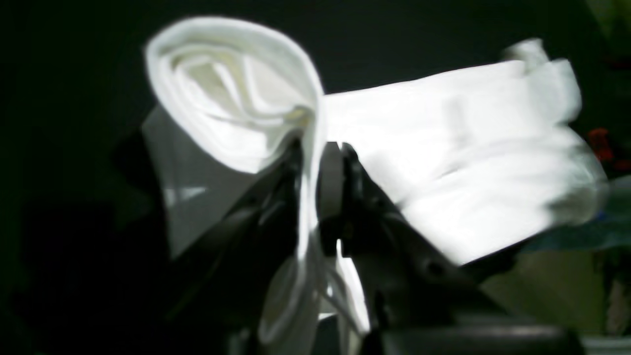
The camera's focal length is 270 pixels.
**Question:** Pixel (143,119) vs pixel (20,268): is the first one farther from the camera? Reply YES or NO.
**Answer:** YES

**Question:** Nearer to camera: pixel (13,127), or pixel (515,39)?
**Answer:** It's pixel (13,127).

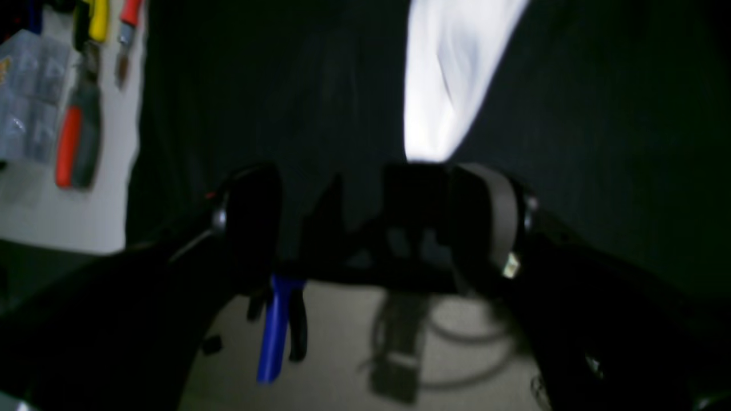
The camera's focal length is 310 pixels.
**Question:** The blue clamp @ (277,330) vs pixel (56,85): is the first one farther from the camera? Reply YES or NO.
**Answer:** NO

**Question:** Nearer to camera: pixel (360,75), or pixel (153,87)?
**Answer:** It's pixel (360,75).

